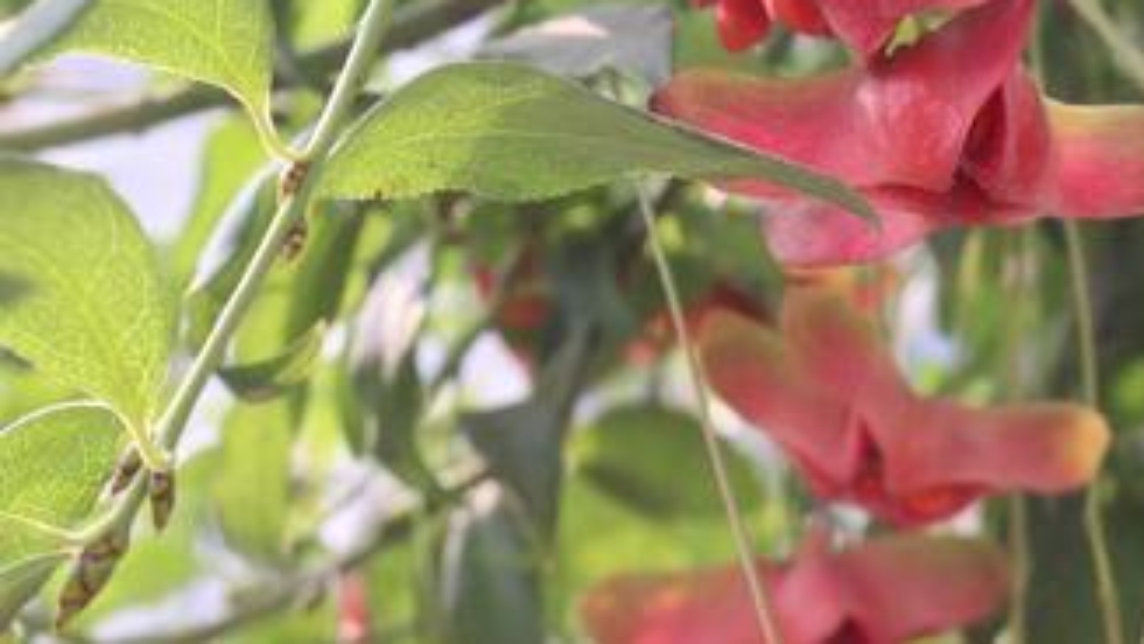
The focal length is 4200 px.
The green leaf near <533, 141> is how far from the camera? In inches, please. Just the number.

7.1

